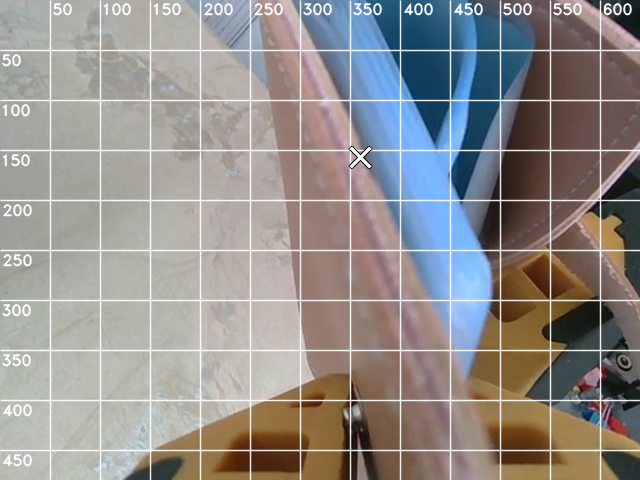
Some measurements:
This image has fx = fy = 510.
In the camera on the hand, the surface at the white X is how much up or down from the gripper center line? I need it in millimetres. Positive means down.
-48
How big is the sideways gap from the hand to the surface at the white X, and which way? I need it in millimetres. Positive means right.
-3
